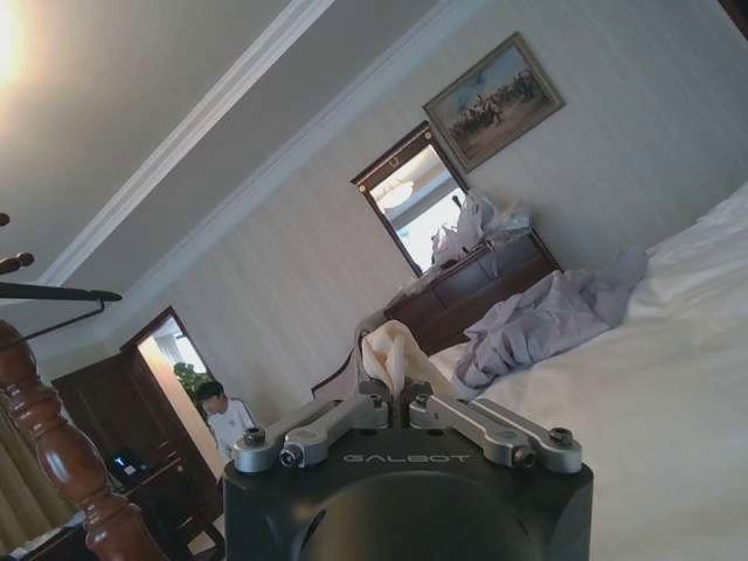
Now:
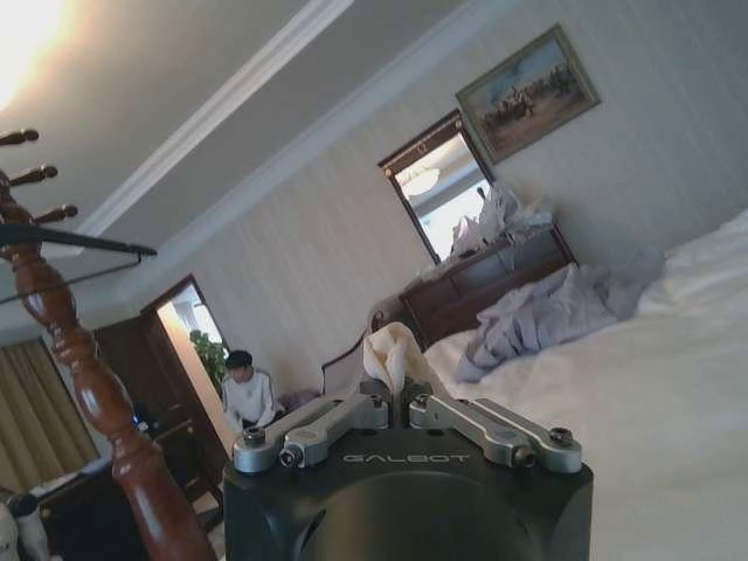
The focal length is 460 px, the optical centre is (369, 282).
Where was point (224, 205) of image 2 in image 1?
[199, 233]
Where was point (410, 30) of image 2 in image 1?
[373, 47]
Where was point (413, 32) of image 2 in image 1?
[375, 48]
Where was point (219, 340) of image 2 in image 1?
[204, 371]
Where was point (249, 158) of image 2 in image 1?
[221, 184]
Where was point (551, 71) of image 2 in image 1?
[514, 78]
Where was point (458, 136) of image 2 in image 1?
[429, 147]
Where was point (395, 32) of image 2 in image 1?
[358, 49]
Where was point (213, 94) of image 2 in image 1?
[178, 123]
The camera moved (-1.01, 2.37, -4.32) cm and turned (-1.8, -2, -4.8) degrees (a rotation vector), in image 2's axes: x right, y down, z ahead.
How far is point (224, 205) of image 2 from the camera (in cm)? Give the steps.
Match in image 1: (199, 233)
Lens distortion: small
With the camera's turn undone = (199, 233) rotated by (1.8, 2, 4.8) degrees = (222, 206)
Parallax in x = 222 - 224 = -2 px, too small to triangulate
Depth by eye ≈ 439.6 cm
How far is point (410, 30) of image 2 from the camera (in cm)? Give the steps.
Match in image 1: (373, 47)
Lens distortion: small
With the camera's turn undone = (373, 47) rotated by (1.8, 2, 4.8) degrees = (410, 30)
Parallax in x = 410 - 410 = 0 px, too small to triangulate
Depth by eye ≈ 327.0 cm
